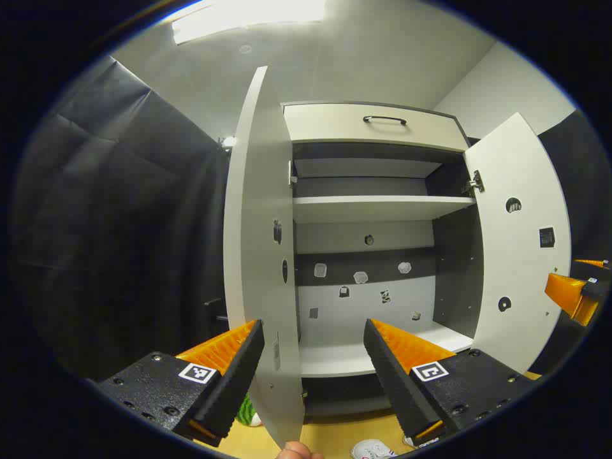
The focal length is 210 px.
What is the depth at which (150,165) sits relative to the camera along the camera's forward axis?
0.546 m

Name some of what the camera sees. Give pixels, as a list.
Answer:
- white shoe (373, 450)

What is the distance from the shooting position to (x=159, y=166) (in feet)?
1.961

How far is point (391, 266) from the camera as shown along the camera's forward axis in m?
0.564

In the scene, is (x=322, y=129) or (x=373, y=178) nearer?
(x=322, y=129)

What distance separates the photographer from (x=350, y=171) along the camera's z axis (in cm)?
57.5

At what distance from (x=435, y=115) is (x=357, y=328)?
75.4 cm

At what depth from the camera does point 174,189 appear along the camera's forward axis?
704 millimetres

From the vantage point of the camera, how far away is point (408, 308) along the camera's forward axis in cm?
53.2

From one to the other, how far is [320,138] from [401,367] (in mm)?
460

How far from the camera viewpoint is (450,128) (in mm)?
387

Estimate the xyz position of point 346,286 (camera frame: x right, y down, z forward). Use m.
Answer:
(0.119, 0.192, 0.572)

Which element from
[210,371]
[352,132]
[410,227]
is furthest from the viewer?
[410,227]

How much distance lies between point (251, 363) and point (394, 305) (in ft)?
1.842

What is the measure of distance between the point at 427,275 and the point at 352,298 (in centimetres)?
25.3

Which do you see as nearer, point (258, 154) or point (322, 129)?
point (258, 154)

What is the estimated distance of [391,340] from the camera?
102 millimetres

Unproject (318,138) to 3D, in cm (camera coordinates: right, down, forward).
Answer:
(2.6, -23.1, 41.1)
